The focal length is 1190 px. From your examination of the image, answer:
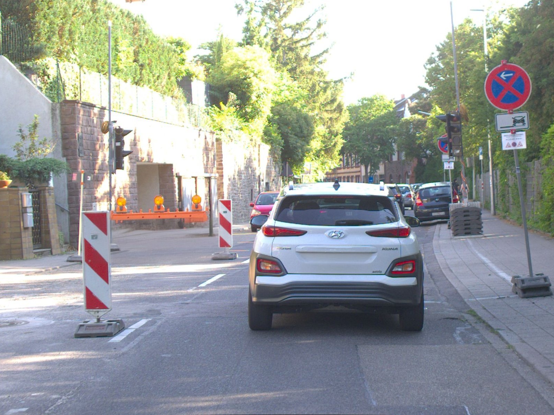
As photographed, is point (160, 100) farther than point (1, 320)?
Yes

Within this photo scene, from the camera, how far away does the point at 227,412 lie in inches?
319

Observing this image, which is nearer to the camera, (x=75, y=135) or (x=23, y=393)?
(x=23, y=393)

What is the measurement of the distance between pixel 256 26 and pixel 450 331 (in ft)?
215

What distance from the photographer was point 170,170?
4154 centimetres

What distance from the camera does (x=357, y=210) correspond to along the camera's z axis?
38.2 feet

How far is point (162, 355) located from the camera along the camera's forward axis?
10.7 metres

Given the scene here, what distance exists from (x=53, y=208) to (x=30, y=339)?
54.3 feet

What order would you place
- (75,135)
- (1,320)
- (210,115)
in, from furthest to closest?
(210,115)
(75,135)
(1,320)

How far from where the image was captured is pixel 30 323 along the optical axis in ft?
44.6

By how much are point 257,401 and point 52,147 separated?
23137 mm

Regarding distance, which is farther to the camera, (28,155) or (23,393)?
(28,155)

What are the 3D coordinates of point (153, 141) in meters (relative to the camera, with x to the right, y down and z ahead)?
(-3.88, -2.07, 37.33)

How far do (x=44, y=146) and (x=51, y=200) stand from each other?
85.0 inches

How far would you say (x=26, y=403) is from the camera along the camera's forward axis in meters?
8.53

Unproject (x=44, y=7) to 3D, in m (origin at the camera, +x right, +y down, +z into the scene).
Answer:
(-6.22, -5.32, 31.74)

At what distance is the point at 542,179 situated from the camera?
3436 centimetres

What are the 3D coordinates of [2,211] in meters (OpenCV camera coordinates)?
(-6.14, 0.09, 26.52)

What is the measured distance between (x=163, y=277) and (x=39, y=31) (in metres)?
13.6

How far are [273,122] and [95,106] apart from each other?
3251 centimetres

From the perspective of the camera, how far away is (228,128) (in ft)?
169

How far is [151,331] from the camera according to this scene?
12538 millimetres

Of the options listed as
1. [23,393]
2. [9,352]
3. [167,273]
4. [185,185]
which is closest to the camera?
[23,393]
